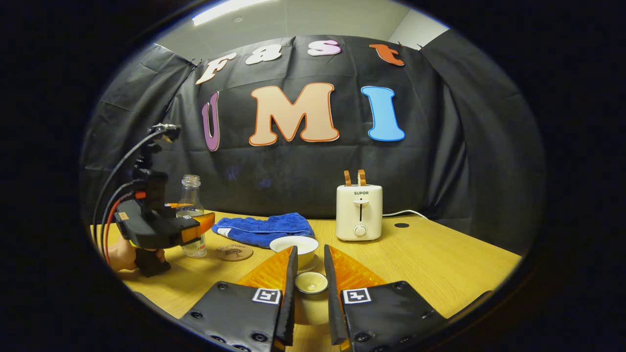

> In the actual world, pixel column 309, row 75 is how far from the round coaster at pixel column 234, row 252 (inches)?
33.1 in
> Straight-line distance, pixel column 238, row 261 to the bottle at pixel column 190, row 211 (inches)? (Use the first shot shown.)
6.0 in
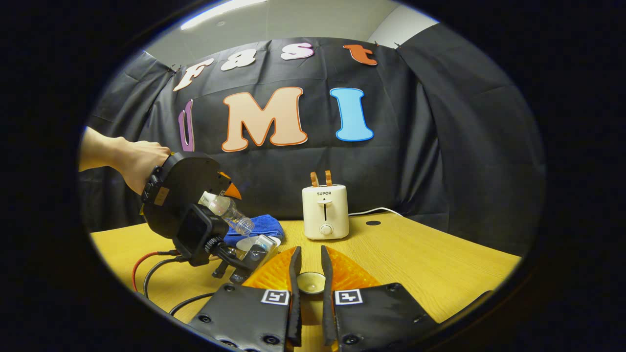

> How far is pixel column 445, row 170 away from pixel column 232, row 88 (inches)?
44.9 in
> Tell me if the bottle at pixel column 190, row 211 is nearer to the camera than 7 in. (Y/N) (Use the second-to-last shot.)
N
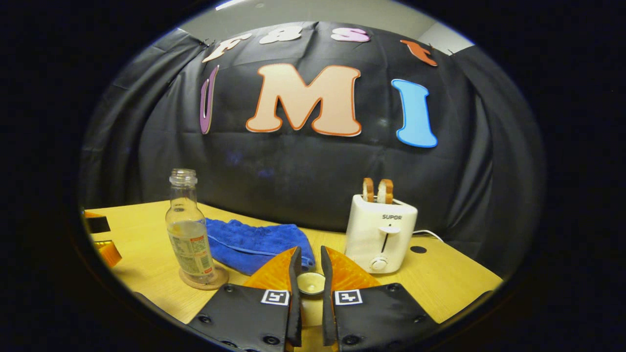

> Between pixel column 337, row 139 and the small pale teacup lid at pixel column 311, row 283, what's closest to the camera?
The small pale teacup lid at pixel column 311, row 283
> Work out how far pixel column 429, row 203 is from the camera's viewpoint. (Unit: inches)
16.8 in
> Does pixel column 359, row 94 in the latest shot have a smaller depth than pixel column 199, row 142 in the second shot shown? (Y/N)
Y
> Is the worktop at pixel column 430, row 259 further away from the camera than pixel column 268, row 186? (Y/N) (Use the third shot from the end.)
N
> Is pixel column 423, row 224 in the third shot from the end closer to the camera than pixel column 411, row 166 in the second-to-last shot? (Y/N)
Y
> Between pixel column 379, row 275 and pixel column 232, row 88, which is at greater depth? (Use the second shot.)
Pixel column 232, row 88
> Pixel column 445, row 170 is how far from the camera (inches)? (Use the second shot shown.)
21.0 in
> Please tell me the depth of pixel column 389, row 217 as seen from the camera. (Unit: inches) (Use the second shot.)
22.1 in
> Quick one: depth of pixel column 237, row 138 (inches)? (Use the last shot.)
19.1 in
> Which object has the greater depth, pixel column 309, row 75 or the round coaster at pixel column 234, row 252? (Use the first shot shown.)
Pixel column 309, row 75
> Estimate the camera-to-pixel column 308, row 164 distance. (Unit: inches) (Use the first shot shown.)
24.1 in
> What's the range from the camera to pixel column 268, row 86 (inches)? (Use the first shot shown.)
23.4 in
